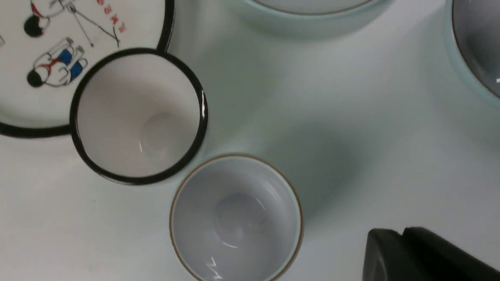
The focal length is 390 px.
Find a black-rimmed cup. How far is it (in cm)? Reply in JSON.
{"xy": [138, 117], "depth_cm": 27.0}
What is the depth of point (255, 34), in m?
0.307
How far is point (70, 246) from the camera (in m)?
0.285
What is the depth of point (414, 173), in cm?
28.9
